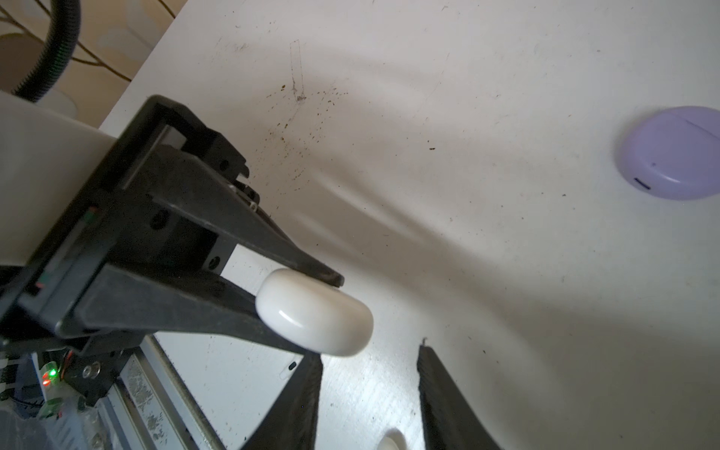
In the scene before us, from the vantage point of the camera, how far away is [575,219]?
15.5 cm

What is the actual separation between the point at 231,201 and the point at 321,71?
8.58 inches

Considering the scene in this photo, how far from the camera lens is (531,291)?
0.500ft

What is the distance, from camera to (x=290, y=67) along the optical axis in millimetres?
282

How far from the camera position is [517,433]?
0.14m

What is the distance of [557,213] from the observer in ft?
0.52

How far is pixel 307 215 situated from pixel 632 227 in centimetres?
21.8

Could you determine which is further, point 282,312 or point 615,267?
point 615,267

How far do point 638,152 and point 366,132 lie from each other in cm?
17.6

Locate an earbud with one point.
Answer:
(389, 440)

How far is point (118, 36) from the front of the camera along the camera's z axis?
423 millimetres

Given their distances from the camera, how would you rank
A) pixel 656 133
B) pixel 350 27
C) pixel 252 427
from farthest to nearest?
pixel 350 27
pixel 252 427
pixel 656 133

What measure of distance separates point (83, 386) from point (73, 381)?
1.4 centimetres

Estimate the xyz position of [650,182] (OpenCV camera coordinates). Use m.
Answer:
(0.158, -0.020, 0.140)

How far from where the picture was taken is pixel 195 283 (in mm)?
100

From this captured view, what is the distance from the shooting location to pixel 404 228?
0.19 metres

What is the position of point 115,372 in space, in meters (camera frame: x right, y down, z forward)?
(-0.235, 0.134, 0.236)

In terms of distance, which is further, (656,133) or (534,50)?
(534,50)
